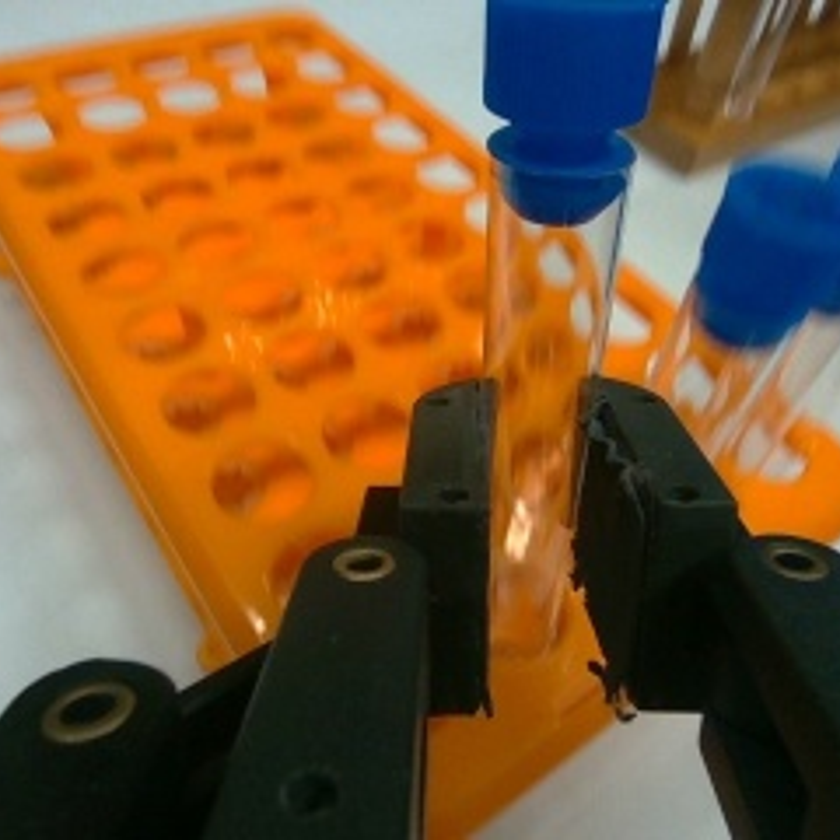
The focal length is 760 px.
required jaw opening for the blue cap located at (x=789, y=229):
1.5 centimetres.
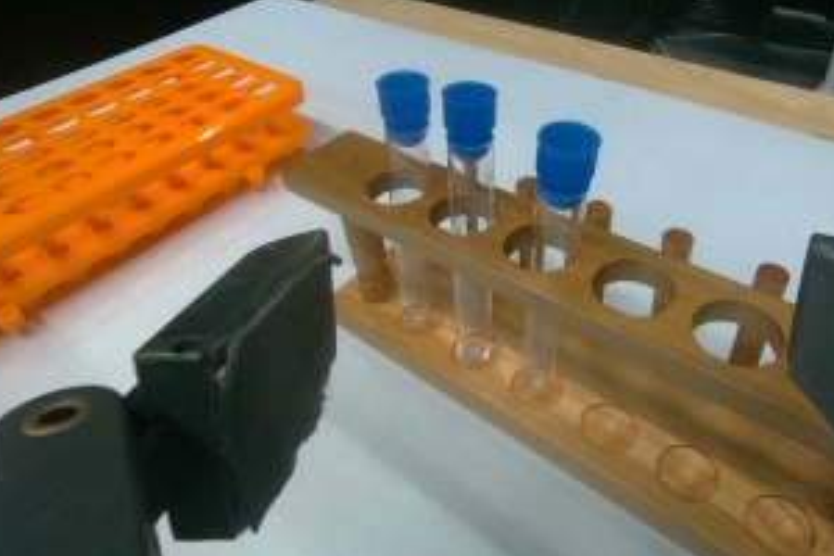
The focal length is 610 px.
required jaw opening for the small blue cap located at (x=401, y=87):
1.4 centimetres.
